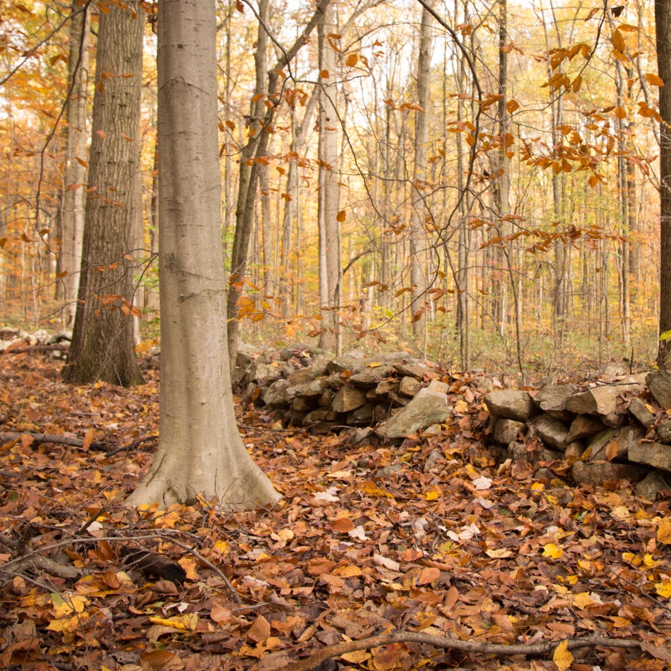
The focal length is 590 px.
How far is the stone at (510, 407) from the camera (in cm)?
444.1
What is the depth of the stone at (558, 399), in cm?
428.1
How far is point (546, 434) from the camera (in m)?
4.22
